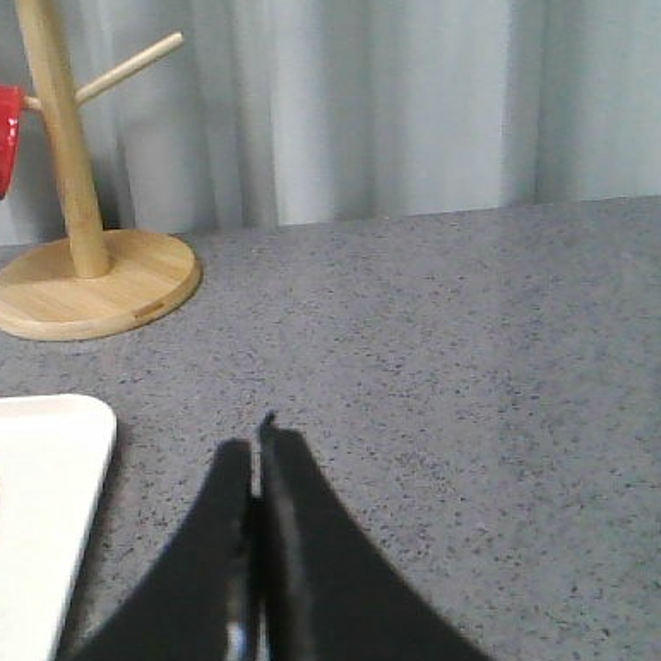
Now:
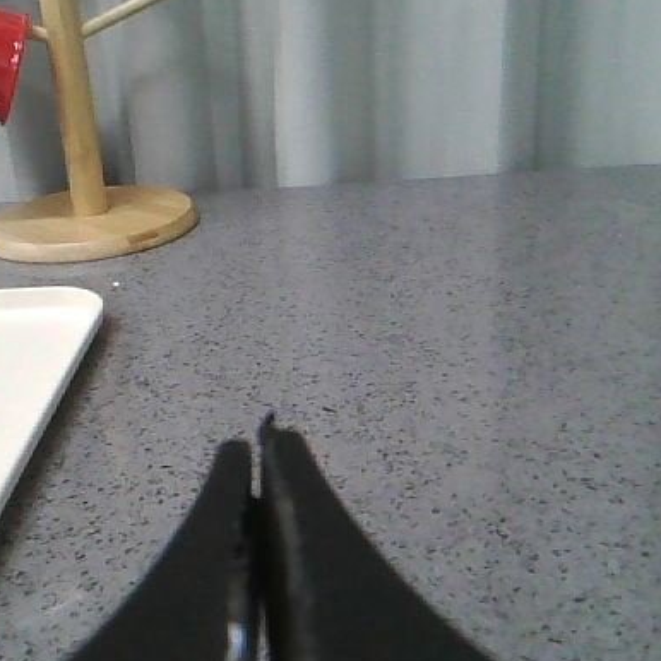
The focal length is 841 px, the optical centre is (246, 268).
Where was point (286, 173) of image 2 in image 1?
[287, 212]
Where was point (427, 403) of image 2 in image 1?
[441, 556]
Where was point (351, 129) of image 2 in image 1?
[352, 164]
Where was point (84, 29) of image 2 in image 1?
[78, 97]
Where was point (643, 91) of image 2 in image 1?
[648, 121]
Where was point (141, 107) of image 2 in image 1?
[137, 149]
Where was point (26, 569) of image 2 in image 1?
out of view
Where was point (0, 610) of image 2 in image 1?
out of view
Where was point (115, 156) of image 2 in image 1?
[114, 197]
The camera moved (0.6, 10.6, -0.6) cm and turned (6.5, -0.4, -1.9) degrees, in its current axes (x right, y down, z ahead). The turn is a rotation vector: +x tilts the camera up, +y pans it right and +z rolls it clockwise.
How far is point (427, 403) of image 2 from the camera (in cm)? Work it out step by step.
Match in image 1: (441, 556)
Lens distortion: small
Corrected for the turn = (441, 556) rotated by (-6.5, 0.4, 1.9) degrees = (445, 675)
Shift in y = 675 - 403 = 272 px
Pixels from centre = 675 - 268 = 407 px
Depth = (focal length · move down - pixels from centre · move ahead) / shift = (841 · 10.6 - 407 · (-0.6)) / 272 = (8914.6 - (-244.2)) / 272 = 9158.8 / 272 = 33.7 cm
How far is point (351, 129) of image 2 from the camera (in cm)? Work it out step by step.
Match in image 1: (352, 164)
Lens distortion: small
Corrected for the turn = (352, 164) rotated by (-6.5, 0.4, 1.9) degrees = (359, 264)
Shift in y = 264 - 129 = 135 px
Pixels from centre = 264 - 268 = -4 px
Depth = (focal length · move down - pixels from centre · move ahead) / shift = (841 · 10.6 - (-4) · (-0.6)) / 135 = (8914.6 - 2.4) / 135 = 8912.2 / 135 = 66.0 cm
